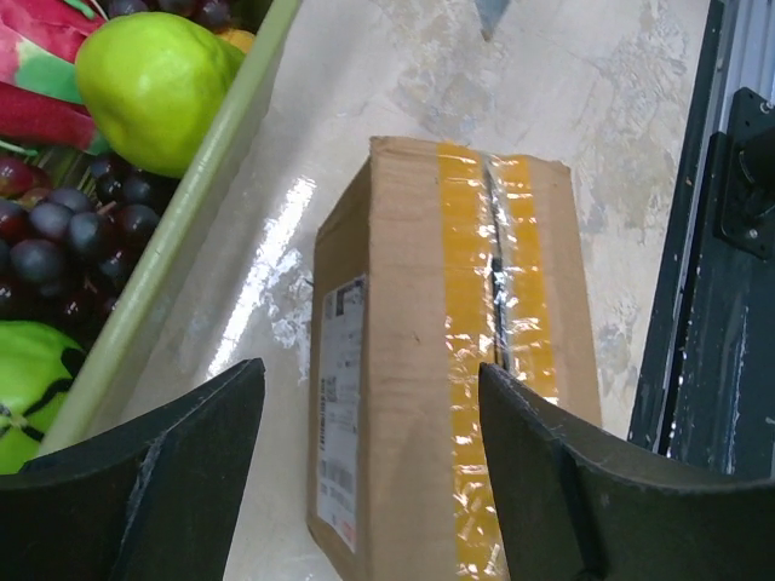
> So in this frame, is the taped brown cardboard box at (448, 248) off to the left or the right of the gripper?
Right
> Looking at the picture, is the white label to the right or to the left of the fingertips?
Left
